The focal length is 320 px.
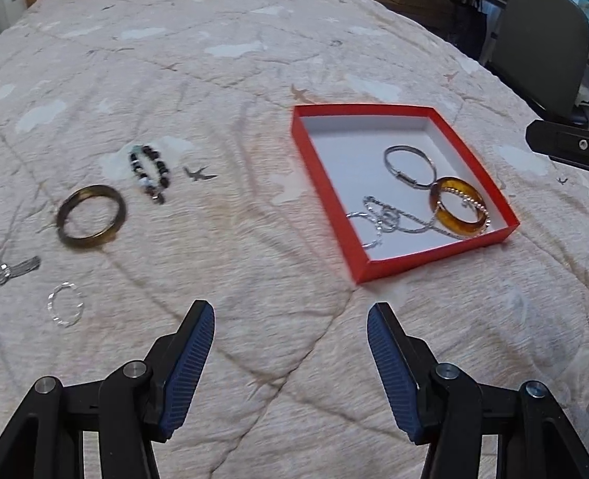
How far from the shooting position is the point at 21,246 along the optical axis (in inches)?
9.36

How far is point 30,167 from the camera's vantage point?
0.298 meters

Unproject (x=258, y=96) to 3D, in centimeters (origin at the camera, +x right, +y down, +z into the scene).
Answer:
(-5.0, -19.5, 40.7)

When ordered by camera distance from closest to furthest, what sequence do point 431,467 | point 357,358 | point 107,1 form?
point 431,467
point 357,358
point 107,1

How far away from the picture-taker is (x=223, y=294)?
247 millimetres

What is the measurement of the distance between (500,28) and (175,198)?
4.297 feet

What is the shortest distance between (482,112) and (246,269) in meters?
0.499

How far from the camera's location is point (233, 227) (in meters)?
0.284

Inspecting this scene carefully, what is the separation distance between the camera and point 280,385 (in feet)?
0.714

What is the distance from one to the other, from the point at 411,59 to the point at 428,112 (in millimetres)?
273

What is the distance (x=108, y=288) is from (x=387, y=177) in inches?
11.93

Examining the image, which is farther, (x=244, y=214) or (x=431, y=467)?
(x=244, y=214)

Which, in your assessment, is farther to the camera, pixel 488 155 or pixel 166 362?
pixel 488 155

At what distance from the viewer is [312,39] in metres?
0.589

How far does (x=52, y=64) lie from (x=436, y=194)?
0.775 metres

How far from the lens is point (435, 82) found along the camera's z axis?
0.509 meters

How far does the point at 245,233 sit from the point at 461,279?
0.204 m

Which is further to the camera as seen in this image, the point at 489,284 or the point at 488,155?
the point at 488,155

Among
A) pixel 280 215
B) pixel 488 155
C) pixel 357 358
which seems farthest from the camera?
pixel 488 155

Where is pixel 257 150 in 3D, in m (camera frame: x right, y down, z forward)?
(-0.040, -0.097, 0.340)

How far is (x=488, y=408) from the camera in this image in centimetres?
6.0

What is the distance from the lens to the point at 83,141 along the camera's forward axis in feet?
1.086

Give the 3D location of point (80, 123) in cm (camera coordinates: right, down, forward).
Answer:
(-29.5, -15.7, 35.0)
